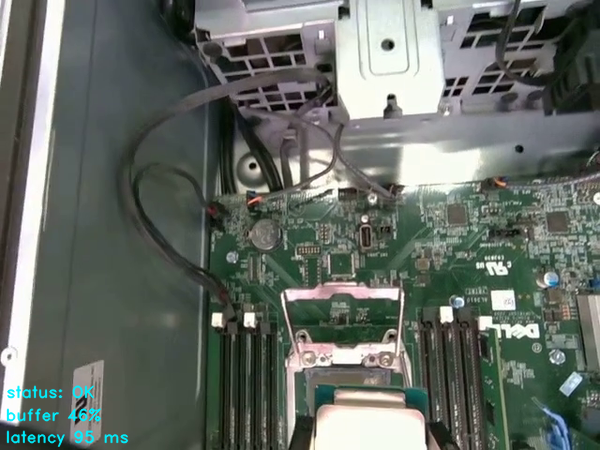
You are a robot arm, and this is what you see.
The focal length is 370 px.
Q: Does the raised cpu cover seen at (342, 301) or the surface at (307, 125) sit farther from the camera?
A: Between the raised cpu cover seen at (342, 301) and the surface at (307, 125), the more distant from the lens is the surface at (307, 125).
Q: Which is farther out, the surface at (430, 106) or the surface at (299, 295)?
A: Of the pair the surface at (430, 106) and the surface at (299, 295), the one farther out is the surface at (299, 295).
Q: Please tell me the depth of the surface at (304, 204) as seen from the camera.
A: From where the picture was taken, the surface at (304, 204) is about 24.9 cm away.
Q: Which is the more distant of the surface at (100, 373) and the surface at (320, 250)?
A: Checking the surface at (100, 373) against the surface at (320, 250), the farther from the camera turns out to be the surface at (320, 250).
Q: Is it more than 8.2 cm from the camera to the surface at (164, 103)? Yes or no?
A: Yes.
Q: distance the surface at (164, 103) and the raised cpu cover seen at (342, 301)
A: Going straight from the surface at (164, 103) to the raised cpu cover seen at (342, 301) covers 15.7 cm.
